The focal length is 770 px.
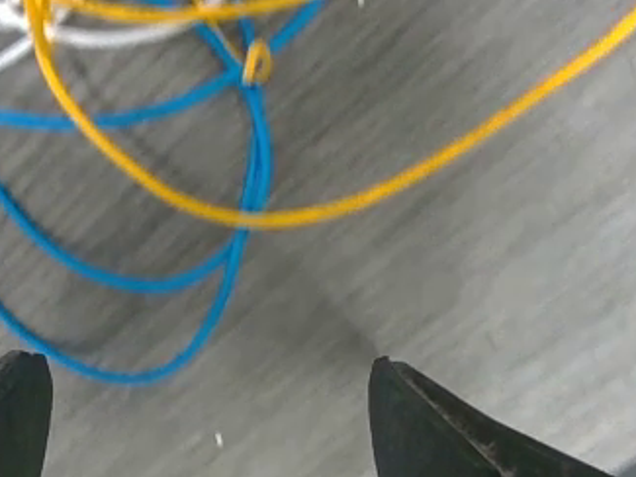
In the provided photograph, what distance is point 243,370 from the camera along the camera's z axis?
0.520 feet

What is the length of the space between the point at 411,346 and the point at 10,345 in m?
0.084

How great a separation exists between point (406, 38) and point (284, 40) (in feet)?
0.074

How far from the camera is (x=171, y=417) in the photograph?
0.161 meters

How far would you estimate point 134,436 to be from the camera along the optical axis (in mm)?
162

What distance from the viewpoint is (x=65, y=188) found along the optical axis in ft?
0.490

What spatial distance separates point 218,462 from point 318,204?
61mm

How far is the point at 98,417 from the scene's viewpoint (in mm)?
161

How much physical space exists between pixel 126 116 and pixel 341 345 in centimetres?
6.3

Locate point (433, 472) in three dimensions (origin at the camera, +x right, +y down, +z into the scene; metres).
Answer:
(0.016, 0.032, 0.105)

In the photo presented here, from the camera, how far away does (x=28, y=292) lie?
0.154 m

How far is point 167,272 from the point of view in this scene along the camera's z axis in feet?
0.504

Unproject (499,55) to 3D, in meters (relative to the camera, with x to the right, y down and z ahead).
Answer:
(0.032, -0.033, 0.145)

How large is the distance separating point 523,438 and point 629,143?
70 millimetres

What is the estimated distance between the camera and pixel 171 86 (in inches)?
5.69

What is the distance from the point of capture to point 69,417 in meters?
0.161

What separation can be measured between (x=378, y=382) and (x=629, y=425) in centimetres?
5.7

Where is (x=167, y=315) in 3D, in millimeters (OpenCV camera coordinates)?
(-31, 16, 156)
